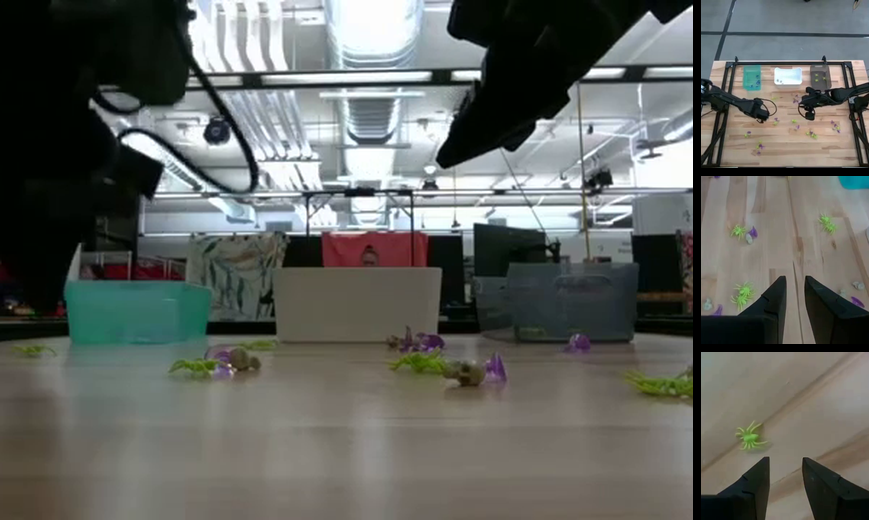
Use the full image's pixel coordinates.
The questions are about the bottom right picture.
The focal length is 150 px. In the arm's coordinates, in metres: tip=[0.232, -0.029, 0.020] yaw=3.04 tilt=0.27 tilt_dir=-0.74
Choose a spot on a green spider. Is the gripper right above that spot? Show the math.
Green spider: at (750, 438)
Where the gripper would land: (791, 450)
Error right in the picture: about -0.040 m
Error up in the picture: about 0.010 m
Picture right, in the arm's axes = (cos(yaw), sin(yaw)) = (cos(3.04), sin(3.04)) = (-0.995, 0.101)
Picture up, in the arm's axes = (-sin(yaw), cos(yaw)) = (-0.101, -0.995)
Move = error right * picture right + error up * picture up = -0.040 * (-0.995, 0.101) + 0.010 * (-0.101, -0.995) = (0.039, -0.014) m
Target = tip + move = (0.232, -0.029) + (0.039, -0.014) = (0.271, -0.043) m
Length of the move = sqrt(0.039^2 + (-0.014)^2) = 0.041 m
Lined up (within 0.02 m)? 0.041 >= 0.02, so no
